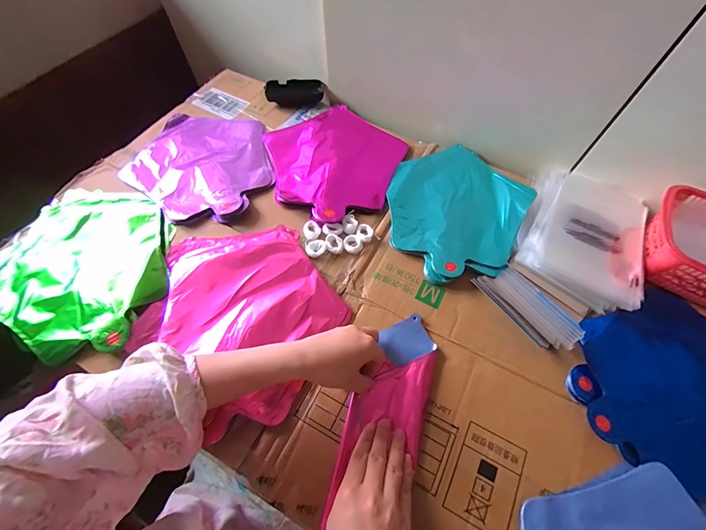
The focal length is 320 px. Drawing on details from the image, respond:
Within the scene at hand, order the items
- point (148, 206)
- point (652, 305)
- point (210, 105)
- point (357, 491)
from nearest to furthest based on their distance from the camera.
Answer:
point (357, 491)
point (652, 305)
point (148, 206)
point (210, 105)

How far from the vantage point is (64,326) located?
404 mm

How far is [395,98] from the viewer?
62.9 cm

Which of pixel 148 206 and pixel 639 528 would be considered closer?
pixel 639 528

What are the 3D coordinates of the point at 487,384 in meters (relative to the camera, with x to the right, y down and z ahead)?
(0.163, 0.145, 0.389)

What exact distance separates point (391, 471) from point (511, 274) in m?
0.291

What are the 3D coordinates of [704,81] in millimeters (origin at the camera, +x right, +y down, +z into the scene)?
(531, -277, 487)

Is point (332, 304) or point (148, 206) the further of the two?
point (148, 206)

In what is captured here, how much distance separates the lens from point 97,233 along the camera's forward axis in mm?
482

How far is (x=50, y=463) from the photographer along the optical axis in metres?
0.230

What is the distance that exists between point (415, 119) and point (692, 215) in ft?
1.508

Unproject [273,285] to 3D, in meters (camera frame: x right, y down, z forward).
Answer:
(-0.108, 0.028, 0.437)

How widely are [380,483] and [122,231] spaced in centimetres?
50.0

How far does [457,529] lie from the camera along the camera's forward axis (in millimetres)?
328

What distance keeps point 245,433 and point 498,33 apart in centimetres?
74.4

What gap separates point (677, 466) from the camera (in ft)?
1.136

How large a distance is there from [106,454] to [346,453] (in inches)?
8.68

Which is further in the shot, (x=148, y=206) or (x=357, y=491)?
(x=148, y=206)

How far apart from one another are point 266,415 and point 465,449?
0.745ft

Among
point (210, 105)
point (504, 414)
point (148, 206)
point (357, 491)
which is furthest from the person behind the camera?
point (210, 105)

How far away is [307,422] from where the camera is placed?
14.63 inches

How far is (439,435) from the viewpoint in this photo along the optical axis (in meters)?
0.365

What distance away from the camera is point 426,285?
449 millimetres
